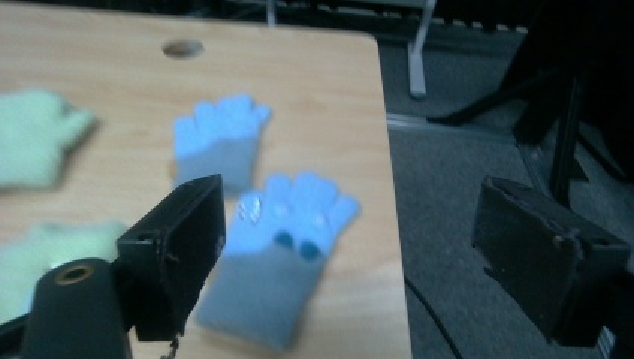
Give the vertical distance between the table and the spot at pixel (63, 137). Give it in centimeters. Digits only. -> 1.9
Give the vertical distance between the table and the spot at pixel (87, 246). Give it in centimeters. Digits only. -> 2.9
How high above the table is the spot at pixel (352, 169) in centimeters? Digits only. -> 0.0
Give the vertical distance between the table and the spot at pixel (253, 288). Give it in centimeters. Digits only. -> 1.7
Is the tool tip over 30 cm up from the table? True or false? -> False
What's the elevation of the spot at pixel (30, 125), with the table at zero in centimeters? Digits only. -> 2.3
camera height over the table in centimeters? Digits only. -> 20.6
